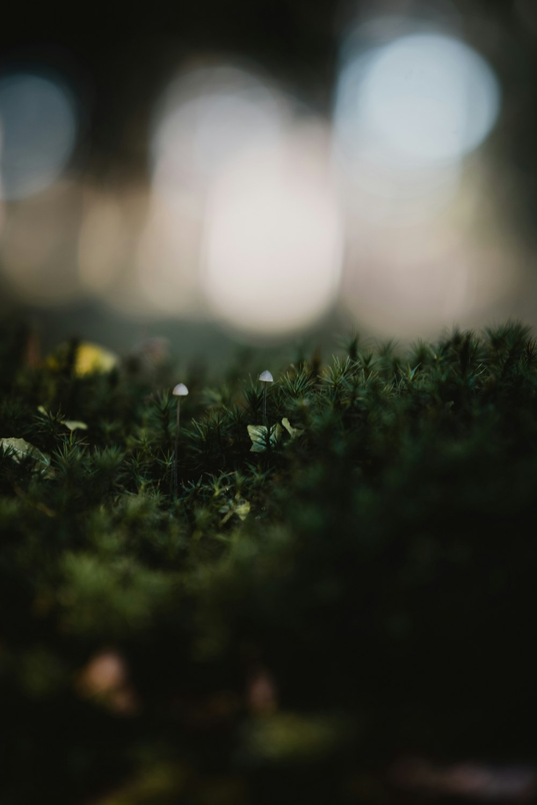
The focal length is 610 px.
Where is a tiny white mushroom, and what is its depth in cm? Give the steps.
Pixel: (178, 394)
Endpoints: (175, 496), (180, 383)
Size in pixels = √((180 − 175)² + (496 − 383)²) = 113 px
Real size ≈ 6.0 cm
Distance from the camera = focal length × real size / size in pixels = 610 × 6.0 / 113 = 32.4 cm
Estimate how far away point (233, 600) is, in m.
0.23
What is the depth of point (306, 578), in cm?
22.9
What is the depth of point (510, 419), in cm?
29.4
